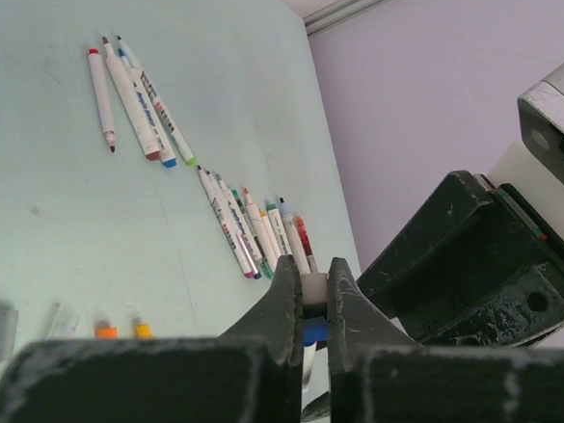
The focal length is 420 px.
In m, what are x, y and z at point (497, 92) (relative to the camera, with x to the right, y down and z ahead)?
(0.370, -0.204, 0.677)

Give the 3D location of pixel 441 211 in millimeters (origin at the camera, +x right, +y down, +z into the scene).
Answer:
(70, 0, 175)

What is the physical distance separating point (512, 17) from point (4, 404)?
826 millimetres

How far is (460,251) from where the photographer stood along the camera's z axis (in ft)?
0.599

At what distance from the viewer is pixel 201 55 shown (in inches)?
19.65

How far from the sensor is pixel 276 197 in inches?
22.25

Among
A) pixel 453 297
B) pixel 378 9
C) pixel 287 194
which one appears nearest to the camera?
pixel 453 297

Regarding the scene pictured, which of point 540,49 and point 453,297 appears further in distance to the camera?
point 540,49

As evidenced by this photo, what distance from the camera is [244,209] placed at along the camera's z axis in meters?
0.484

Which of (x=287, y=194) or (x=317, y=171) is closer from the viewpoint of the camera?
(x=287, y=194)

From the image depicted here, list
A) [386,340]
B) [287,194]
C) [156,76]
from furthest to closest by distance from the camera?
1. [287,194]
2. [156,76]
3. [386,340]

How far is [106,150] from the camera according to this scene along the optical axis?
13.99 inches

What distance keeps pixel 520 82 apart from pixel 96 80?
0.638 m

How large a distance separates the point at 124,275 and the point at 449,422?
1.120ft

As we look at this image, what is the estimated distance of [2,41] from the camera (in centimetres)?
30.6

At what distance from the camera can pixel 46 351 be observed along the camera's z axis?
3.7cm

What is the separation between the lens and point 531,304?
0.150 meters

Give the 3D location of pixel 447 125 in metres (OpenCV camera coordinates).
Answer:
(0.298, -0.154, 0.719)

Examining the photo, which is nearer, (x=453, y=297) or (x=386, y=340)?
(x=386, y=340)

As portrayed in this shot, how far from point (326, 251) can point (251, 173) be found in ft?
0.649

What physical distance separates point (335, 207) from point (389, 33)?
1.154ft

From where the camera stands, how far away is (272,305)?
0.099 meters

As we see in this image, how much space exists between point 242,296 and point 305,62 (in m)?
0.490
